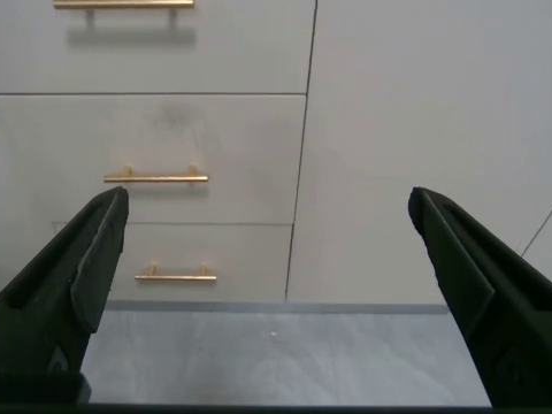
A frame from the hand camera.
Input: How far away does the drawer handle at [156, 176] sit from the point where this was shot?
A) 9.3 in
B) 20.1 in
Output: B
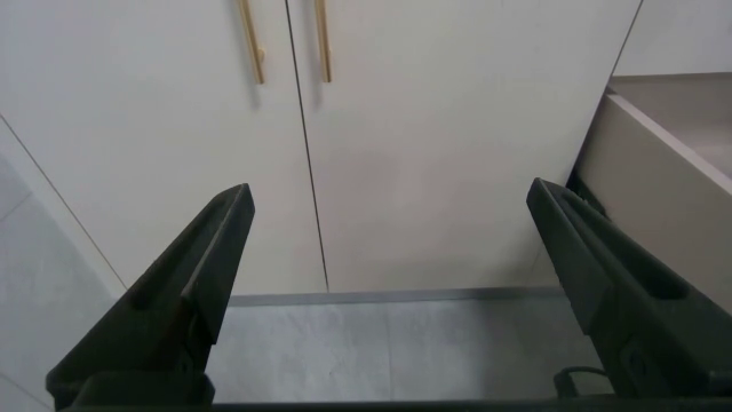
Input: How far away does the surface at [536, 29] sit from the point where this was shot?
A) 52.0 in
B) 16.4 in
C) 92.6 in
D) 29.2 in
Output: B
